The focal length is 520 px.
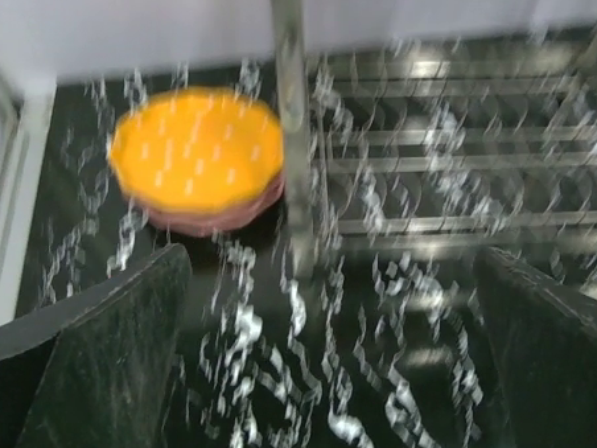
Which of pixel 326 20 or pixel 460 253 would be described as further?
pixel 326 20

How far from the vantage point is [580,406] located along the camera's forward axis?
8.6cm

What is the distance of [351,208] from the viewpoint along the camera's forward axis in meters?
0.609

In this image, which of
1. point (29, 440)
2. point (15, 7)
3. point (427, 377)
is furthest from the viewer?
point (15, 7)

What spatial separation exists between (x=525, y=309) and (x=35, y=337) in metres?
0.095

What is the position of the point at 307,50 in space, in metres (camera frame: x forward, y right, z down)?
(0.763, 0.014, -0.260)

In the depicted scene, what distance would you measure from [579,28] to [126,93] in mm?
701

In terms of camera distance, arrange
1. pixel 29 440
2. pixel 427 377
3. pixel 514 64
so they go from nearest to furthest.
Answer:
pixel 29 440 → pixel 427 377 → pixel 514 64

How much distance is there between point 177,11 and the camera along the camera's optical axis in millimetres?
683

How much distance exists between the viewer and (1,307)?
57.2cm

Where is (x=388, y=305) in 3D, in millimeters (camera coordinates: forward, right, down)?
(541, 96, 86)

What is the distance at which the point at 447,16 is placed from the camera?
2.435ft

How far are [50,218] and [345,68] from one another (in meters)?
0.435

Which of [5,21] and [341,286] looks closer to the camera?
[341,286]

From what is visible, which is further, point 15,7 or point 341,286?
point 15,7

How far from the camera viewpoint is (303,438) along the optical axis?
47.9 cm

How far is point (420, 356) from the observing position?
0.511 meters

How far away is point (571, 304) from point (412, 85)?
661 millimetres

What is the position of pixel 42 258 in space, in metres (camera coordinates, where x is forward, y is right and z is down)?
(0.598, -0.282, 0.037)

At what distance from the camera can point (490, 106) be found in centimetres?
68.4

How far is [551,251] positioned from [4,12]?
0.722 meters

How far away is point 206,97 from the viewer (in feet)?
2.151

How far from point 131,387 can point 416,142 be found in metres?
0.595
